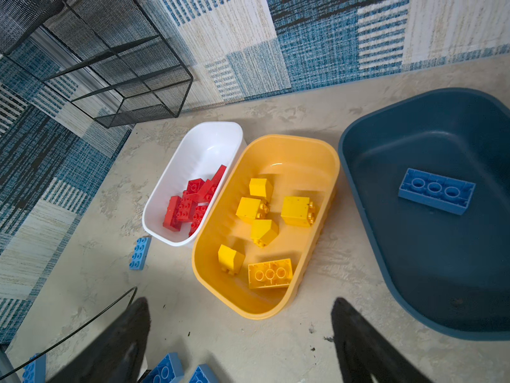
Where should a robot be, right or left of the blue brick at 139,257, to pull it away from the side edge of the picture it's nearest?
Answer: Right.
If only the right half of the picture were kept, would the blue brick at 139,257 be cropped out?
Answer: Yes.
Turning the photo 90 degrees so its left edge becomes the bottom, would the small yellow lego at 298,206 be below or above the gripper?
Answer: Above.
